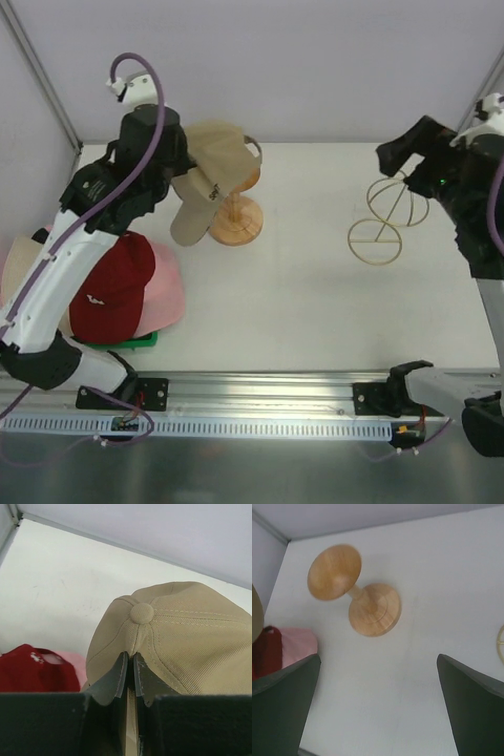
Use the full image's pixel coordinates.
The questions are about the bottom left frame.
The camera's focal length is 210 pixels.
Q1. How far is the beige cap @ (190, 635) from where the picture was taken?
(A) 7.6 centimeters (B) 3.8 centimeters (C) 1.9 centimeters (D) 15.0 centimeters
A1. (D) 15.0 centimeters

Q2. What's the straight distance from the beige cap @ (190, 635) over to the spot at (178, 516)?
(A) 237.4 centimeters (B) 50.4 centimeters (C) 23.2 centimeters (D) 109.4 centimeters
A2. (B) 50.4 centimeters

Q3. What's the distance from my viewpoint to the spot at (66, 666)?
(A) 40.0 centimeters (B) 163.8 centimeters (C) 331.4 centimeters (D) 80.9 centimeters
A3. (A) 40.0 centimeters

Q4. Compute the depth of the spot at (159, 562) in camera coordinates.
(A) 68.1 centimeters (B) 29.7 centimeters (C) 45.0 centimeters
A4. (A) 68.1 centimeters

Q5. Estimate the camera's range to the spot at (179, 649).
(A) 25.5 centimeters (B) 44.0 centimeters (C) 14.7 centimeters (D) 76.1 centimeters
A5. (C) 14.7 centimeters

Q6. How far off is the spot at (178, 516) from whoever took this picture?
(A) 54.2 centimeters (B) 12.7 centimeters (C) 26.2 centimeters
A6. (A) 54.2 centimeters

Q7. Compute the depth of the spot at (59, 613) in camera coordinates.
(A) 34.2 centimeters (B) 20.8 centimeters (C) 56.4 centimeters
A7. (C) 56.4 centimeters

